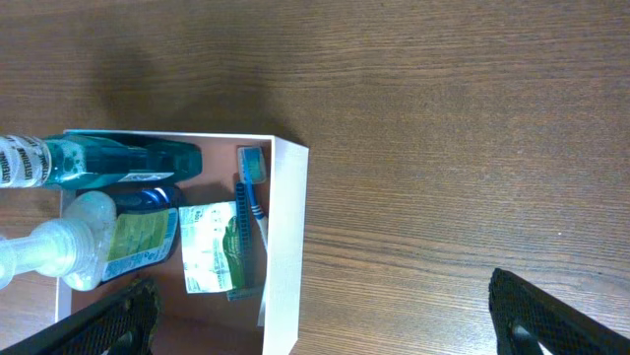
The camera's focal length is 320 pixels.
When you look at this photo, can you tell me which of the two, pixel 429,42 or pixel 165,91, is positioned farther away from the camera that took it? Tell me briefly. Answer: Seen from the camera, of pixel 429,42 and pixel 165,91 the further one is pixel 165,91.
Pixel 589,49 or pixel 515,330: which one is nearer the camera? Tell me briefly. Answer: Of pixel 589,49 and pixel 515,330, the camera is closer to pixel 515,330.
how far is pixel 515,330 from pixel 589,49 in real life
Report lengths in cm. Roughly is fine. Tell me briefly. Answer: As the crow flies, pixel 589,49 to pixel 515,330 is 28cm.
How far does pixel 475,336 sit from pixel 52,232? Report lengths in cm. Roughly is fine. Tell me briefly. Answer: The direct distance between pixel 52,232 and pixel 475,336 works out to 34cm.
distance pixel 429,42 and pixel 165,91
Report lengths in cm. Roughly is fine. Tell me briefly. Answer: The segment joining pixel 429,42 and pixel 165,91 has a length of 28cm.
